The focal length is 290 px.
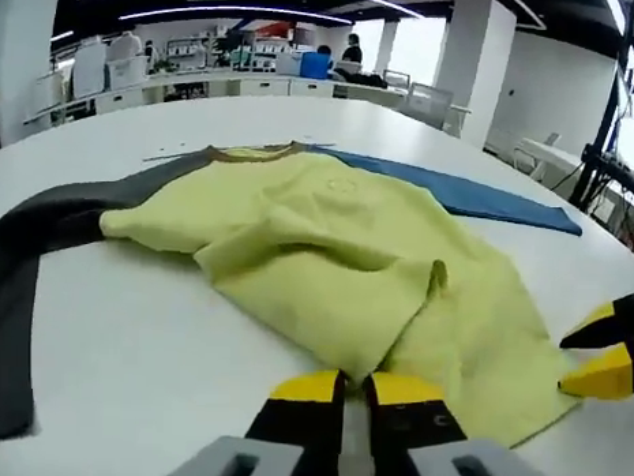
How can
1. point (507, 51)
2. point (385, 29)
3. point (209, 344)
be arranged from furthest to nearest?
point (385, 29)
point (507, 51)
point (209, 344)

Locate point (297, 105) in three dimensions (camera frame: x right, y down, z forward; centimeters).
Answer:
(-6.0, -36.7, 74.3)

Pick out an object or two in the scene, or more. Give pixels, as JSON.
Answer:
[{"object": "dark sleeve", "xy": [6, 299]}]

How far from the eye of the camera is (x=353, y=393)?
114 millimetres

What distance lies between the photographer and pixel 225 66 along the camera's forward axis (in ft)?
15.941

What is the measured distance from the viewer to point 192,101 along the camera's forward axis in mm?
740

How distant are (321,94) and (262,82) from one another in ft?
1.751

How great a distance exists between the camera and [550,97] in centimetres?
304.9

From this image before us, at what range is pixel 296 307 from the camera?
0.136 m

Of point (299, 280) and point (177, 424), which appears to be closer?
point (177, 424)

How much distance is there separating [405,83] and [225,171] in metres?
4.653

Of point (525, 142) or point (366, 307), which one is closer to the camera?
point (366, 307)

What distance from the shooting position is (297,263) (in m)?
0.148

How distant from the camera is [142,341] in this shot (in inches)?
4.85

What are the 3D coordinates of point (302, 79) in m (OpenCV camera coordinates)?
(-0.155, -1.302, 2.124)

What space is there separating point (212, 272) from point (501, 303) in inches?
7.35

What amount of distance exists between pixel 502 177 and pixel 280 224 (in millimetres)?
484

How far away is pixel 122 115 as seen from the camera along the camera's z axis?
60.8 centimetres
